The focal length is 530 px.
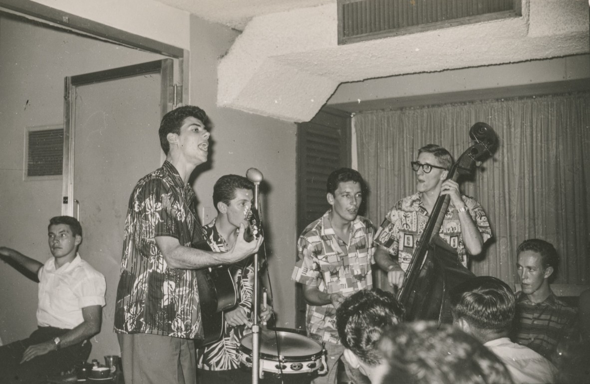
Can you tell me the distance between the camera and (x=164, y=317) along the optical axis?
2598mm

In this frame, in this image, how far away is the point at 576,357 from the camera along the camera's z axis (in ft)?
7.24

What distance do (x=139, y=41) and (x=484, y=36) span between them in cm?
236

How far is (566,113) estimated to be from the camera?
478 cm

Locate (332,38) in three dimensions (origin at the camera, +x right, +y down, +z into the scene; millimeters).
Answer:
(275, -1122, 3879)

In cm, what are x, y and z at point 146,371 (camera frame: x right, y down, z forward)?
(-72, 86, 256)

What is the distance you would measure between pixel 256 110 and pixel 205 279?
209 centimetres

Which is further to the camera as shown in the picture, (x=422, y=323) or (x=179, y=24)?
(x=179, y=24)

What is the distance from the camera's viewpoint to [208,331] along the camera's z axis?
292 cm

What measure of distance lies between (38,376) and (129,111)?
210 cm

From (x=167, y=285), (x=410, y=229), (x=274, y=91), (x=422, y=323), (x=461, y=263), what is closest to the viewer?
(x=422, y=323)

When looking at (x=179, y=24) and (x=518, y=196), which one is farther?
(x=518, y=196)

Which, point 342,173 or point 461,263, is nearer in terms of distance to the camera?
point 461,263

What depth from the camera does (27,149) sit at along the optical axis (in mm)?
5320

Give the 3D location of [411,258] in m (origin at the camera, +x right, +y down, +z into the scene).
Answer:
(0.77, 0.44, 3.52)

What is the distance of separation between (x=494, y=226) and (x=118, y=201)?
11.1 feet

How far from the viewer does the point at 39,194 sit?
16.9 ft

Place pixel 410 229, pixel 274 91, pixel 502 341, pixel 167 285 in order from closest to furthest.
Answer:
1. pixel 502 341
2. pixel 167 285
3. pixel 410 229
4. pixel 274 91

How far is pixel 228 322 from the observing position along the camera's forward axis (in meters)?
3.49

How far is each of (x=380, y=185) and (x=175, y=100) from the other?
2505mm

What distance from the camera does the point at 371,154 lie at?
18.6 feet

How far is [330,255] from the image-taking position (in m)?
3.67

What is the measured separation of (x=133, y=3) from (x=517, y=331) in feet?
11.1
